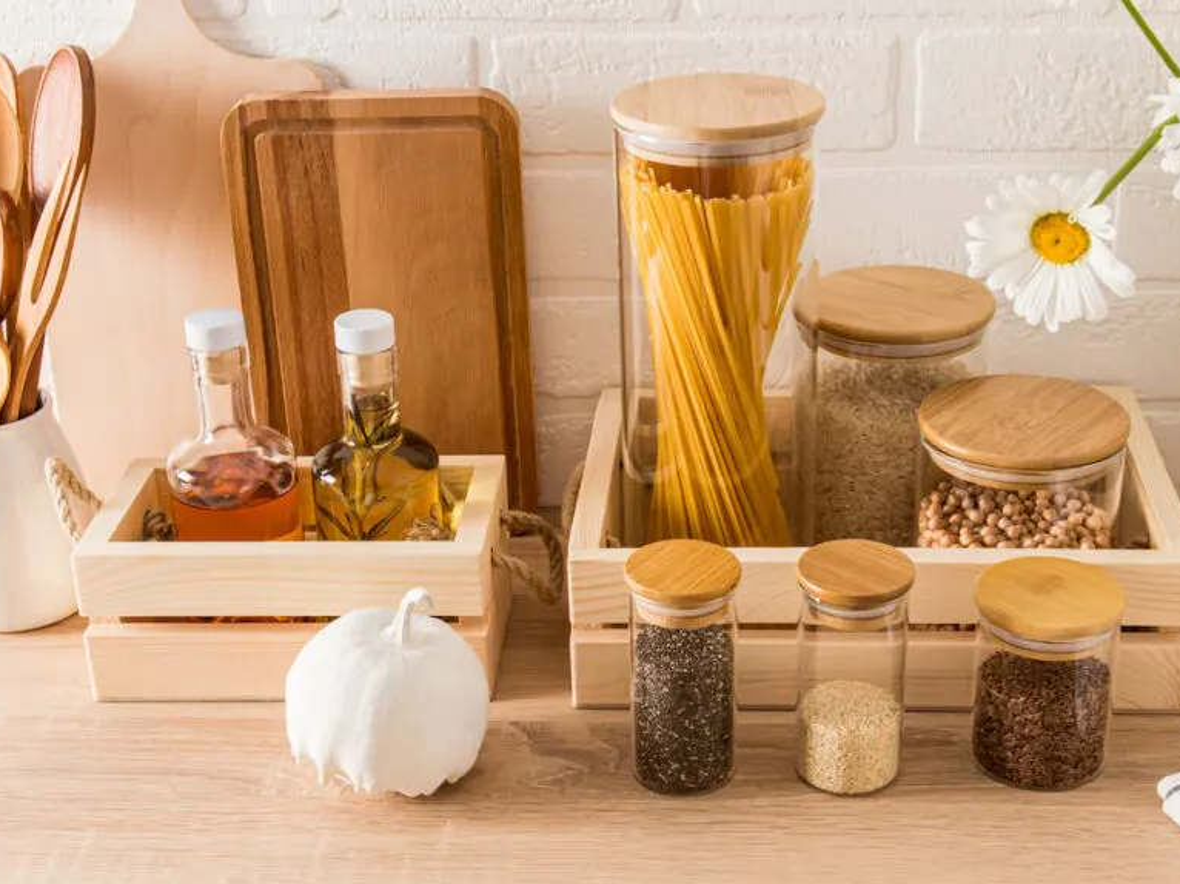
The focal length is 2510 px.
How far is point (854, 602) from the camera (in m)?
1.251
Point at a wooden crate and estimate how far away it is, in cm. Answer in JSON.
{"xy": [932, 596], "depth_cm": 133.7}
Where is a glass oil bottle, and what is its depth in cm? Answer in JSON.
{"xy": [230, 447], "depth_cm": 138.6}
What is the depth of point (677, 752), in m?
1.287
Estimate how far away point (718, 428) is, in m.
1.373
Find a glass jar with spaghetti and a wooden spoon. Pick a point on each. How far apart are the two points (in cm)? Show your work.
Glass jar with spaghetti: pixel (709, 302), depth ~ 133.2 cm
Wooden spoon: pixel (43, 287), depth ~ 140.3 cm
Difference in the image plane ~ 37.2 cm
Depth difference = 140.3 - 133.2 = 7.1 cm
Total distance = sqrt(difference in the image plane**2 + depth difference**2) = sqrt(37.2**2 + 7.1**2) = 37.9 cm
